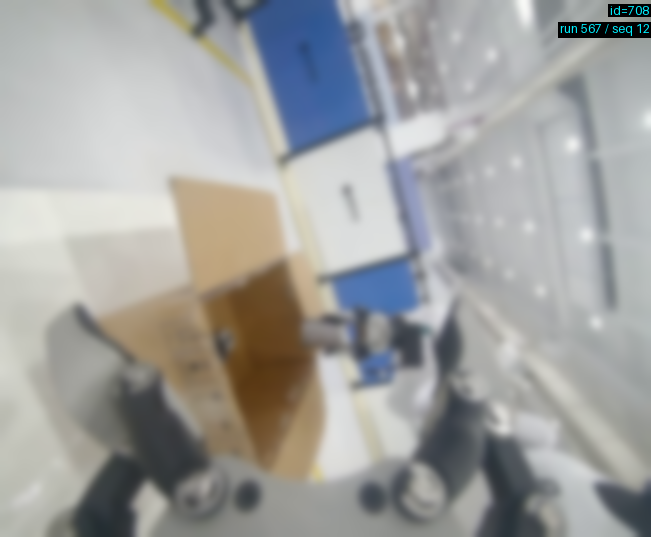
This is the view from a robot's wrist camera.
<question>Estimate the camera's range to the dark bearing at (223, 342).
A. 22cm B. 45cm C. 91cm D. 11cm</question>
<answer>B</answer>
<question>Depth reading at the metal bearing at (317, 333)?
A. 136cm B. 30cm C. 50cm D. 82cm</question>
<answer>C</answer>
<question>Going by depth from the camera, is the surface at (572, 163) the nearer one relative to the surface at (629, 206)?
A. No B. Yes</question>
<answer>A</answer>
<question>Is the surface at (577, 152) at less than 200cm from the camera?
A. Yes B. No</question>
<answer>B</answer>
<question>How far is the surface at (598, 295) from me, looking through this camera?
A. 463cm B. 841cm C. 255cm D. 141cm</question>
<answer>A</answer>
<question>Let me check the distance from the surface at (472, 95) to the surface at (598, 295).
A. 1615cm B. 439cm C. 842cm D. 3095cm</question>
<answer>B</answer>
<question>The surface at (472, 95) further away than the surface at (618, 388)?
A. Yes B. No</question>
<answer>A</answer>
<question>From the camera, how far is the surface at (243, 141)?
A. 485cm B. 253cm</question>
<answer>B</answer>
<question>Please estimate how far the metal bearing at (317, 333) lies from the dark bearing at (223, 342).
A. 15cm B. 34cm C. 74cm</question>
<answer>A</answer>
